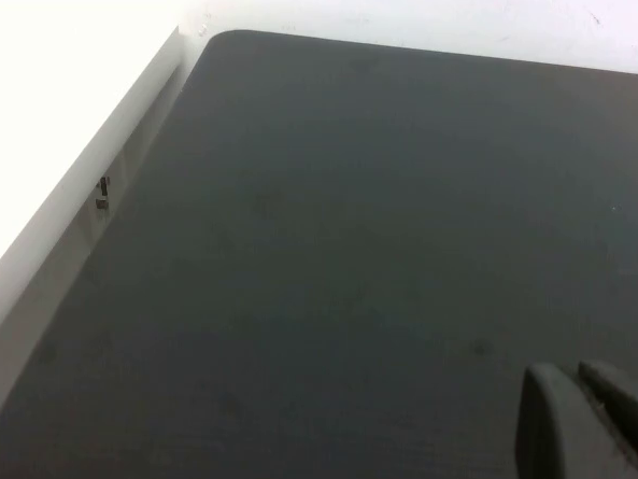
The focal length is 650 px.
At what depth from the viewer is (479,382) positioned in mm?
301

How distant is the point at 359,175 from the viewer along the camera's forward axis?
0.42m

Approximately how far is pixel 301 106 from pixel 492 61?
0.19 metres

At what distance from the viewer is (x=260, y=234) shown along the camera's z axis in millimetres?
370

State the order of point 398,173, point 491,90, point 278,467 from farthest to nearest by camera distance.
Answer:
point 491,90 > point 398,173 > point 278,467

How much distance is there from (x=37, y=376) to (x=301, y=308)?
12.5 cm

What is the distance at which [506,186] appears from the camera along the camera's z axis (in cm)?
42.2

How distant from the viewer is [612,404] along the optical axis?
0.311 feet

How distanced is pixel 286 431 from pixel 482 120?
0.988 feet

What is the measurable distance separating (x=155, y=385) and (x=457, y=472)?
13.4 centimetres

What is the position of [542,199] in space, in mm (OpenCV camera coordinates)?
(142, -25, 414)

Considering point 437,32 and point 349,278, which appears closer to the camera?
point 349,278

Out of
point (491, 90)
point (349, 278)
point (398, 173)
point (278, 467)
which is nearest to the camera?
point (278, 467)

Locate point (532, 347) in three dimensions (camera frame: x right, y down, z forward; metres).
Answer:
(0.104, 0.053, 0.320)

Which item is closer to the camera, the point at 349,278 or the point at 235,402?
the point at 235,402

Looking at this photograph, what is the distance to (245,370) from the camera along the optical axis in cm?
29.7

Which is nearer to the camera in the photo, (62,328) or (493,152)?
(62,328)

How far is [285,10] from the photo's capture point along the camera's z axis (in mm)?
578

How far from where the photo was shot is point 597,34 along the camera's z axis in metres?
0.56

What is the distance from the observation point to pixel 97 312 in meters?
0.32

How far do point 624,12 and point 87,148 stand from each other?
0.45 metres

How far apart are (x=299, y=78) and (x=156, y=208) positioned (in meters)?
0.19

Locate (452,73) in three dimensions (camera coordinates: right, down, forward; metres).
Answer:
(0.110, -0.137, 0.539)
